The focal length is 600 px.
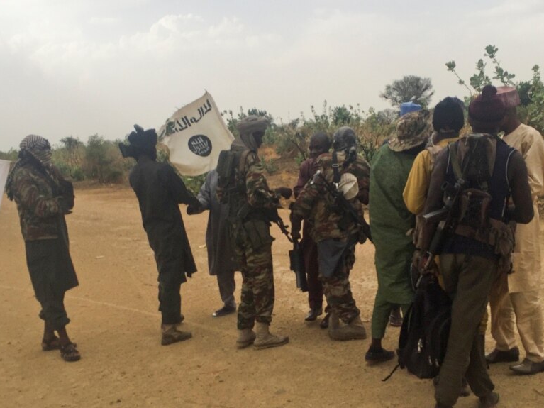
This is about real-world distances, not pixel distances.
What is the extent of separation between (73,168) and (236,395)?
18.9 meters

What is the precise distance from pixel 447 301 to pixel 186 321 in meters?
3.20

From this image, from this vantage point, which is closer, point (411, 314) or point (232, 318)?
point (411, 314)

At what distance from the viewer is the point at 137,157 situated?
5468 mm

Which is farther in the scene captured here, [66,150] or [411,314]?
[66,150]

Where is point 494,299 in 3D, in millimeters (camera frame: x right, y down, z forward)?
(1488, 635, 4025)

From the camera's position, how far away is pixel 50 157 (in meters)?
5.47

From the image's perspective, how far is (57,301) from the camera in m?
5.34

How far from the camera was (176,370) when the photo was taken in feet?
15.7

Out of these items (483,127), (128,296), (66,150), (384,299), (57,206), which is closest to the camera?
(483,127)

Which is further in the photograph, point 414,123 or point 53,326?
point 53,326

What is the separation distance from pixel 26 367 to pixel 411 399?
10.7 ft

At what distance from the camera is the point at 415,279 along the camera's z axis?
3.69 metres

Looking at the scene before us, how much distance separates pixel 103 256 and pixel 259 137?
5.12 metres

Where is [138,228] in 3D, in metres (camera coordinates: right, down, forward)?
(-2.55, 0.47, 11.48)

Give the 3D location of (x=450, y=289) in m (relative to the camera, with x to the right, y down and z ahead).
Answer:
(1.03, 0.49, 3.47)

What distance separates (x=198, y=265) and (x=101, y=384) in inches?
148

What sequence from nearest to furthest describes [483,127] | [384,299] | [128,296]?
[483,127], [384,299], [128,296]

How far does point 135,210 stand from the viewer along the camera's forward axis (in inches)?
542

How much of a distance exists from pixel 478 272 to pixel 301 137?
15659 mm

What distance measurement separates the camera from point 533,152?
3912 millimetres

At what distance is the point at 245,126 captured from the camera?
495cm

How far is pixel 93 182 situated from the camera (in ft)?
66.5
